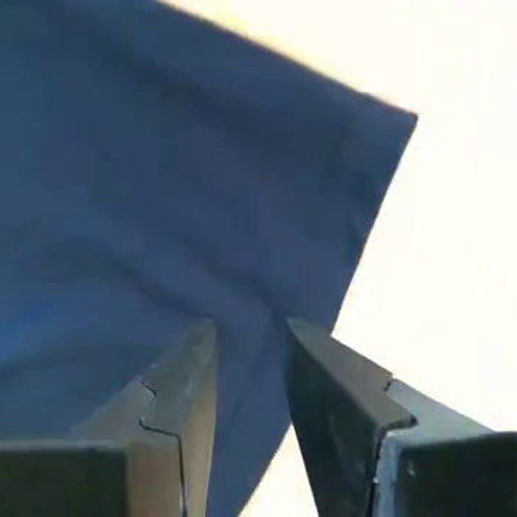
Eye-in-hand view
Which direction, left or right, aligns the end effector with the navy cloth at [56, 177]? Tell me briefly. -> Hmm, left.
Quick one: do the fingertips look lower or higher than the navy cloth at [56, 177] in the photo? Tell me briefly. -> In the photo, the fingertips appear lower than the navy cloth at [56, 177].
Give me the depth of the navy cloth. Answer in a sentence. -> It's about 171 mm away.
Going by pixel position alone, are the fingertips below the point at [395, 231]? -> Yes.
